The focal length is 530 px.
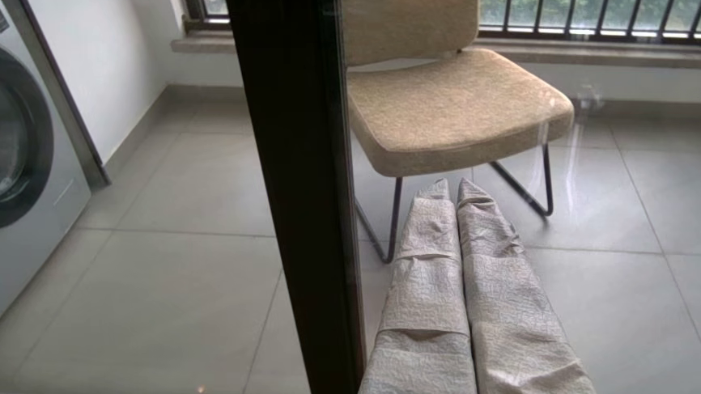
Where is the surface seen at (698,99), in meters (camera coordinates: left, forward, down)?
(-1.211, 1.738, -0.341)

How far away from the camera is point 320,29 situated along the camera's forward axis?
1.592 feet

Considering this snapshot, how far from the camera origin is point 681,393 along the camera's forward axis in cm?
107.0

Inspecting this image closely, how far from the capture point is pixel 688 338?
1.17m

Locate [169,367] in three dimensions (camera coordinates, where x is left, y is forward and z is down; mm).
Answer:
(410, 1250, 400)

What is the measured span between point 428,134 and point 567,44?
2.626 feet

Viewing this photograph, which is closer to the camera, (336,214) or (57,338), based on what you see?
(336,214)

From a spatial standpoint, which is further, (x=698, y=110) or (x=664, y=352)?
(x=698, y=110)

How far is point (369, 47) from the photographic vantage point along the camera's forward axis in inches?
57.94

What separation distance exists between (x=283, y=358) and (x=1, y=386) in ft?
2.08

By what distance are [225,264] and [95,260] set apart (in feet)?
1.11

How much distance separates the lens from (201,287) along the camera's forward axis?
1394mm

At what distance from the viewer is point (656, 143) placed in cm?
164.5

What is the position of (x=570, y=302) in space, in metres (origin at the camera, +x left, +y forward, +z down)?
(-0.558, 1.267, 0.271)

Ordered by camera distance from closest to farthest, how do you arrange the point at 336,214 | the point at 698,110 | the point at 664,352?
the point at 336,214 → the point at 664,352 → the point at 698,110

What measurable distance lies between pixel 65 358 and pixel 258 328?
448 mm

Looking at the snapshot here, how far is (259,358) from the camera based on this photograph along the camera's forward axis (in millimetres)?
1245

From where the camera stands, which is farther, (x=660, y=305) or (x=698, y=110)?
(x=698, y=110)

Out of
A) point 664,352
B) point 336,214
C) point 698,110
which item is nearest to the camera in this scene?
point 336,214

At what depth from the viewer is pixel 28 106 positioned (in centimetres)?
135.8

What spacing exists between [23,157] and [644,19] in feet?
5.86

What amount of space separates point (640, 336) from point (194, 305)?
110.4 centimetres

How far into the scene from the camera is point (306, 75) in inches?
20.09
